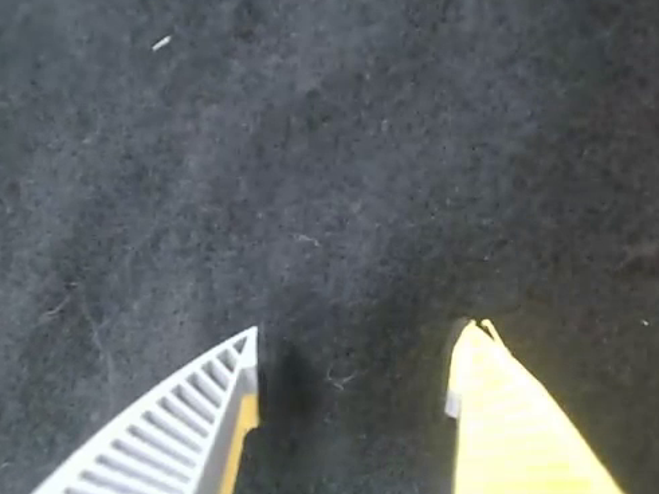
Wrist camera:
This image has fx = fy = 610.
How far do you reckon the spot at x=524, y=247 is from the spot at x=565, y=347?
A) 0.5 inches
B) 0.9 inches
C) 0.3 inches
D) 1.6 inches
B
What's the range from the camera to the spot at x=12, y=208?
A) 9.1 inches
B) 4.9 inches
B
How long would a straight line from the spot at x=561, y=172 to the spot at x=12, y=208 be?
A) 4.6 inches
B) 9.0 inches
A
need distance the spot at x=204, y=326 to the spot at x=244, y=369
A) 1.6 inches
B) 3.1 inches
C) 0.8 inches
C
